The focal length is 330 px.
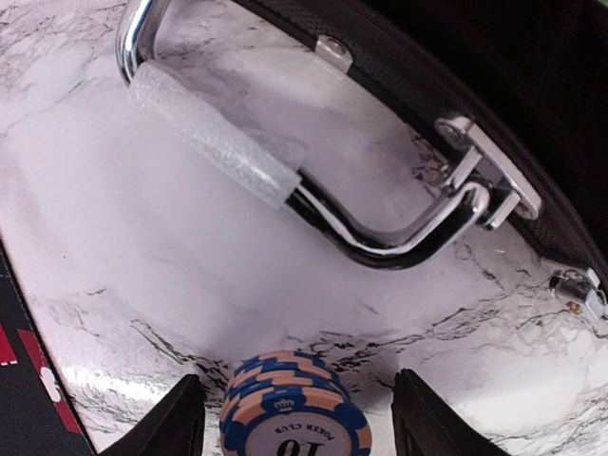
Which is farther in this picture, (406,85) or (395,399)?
(395,399)

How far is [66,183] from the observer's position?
0.287 feet

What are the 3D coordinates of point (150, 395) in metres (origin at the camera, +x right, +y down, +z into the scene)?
(-0.050, 0.058, 0.094)

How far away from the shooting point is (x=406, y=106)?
7.9cm

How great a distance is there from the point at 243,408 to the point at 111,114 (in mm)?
92

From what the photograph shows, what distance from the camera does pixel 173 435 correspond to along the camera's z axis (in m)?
0.067

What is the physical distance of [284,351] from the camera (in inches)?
3.70

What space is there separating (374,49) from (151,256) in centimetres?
8.1

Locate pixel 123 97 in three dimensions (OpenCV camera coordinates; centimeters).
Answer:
(-5.3, -3.9, 8.6)

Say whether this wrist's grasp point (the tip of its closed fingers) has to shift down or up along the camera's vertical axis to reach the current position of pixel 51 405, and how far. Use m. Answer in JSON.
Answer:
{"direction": "down", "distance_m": 0.019}

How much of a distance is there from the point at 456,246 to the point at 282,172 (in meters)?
0.060

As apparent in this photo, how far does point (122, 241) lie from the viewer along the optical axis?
3.53 inches

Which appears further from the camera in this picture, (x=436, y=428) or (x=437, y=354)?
(x=437, y=354)

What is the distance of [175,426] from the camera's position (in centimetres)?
6.9

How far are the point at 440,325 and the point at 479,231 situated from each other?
3.3 cm

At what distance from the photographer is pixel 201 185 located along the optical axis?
89 mm

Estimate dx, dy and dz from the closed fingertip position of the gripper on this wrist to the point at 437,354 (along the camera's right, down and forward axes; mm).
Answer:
(46, -9, 3)

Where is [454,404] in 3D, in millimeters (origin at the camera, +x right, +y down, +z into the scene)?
(58, 66, 99)

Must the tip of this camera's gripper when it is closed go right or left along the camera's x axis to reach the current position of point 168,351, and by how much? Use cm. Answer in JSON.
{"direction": "left", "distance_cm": 4.1}

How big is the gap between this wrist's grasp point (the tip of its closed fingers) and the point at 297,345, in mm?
16

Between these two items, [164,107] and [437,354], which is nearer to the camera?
[164,107]

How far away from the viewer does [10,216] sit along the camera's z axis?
0.087 meters

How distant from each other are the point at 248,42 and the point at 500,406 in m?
0.159

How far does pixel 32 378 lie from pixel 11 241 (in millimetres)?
54

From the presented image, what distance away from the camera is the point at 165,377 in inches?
3.70
